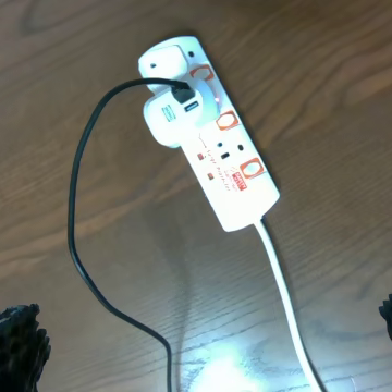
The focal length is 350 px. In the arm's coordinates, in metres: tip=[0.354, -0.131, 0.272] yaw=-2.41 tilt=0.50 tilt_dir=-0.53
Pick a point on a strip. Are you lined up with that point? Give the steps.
Strip: at (224, 163)
Spot straight below the gripper: (244, 240)
Gap right in the image: about -0.018 m
Gap up in the image: about 0.077 m
Image right, in the arm's axes = (cos(yaw), sin(yaw)) = (cos(-2.41), sin(-2.41)) = (-0.744, -0.668)
Image up, in the arm's axes = (-sin(yaw), cos(yaw)) = (0.668, -0.744)
Move = gap right * image right + gap up * image up = -0.018 * (-0.744, -0.668) + 0.077 * (0.668, -0.744) = (0.065, -0.045) m
Goal = tip + move = (0.354, -0.131) + (0.065, -0.045) = (0.419, -0.176) m
Distance to move = sqrt(0.065^2 + (-0.045)^2) = 0.079 m
Lined up (within 0.02 m)? 0.079 >= 0.02, so no
